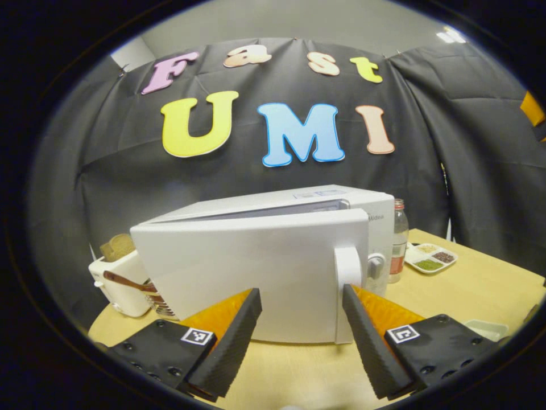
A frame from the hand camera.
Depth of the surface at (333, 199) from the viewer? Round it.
0.24 m
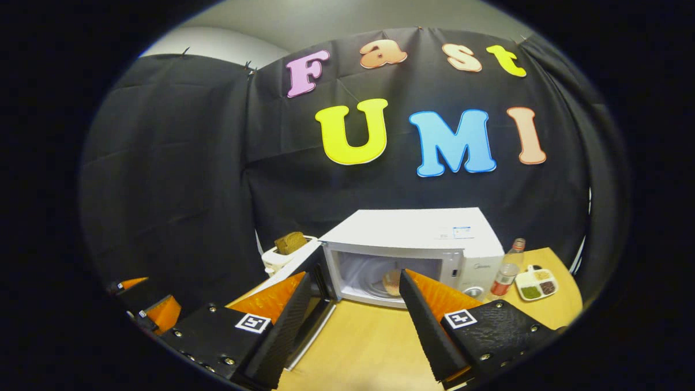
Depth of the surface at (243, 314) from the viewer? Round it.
0.06 m
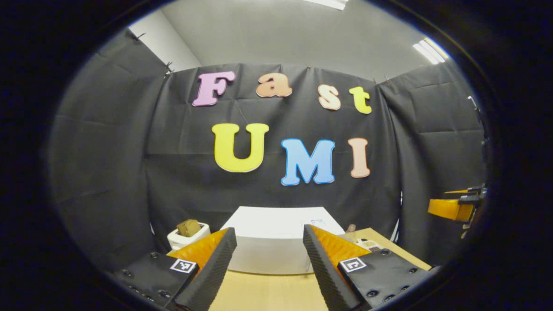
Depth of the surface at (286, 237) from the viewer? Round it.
0.40 m
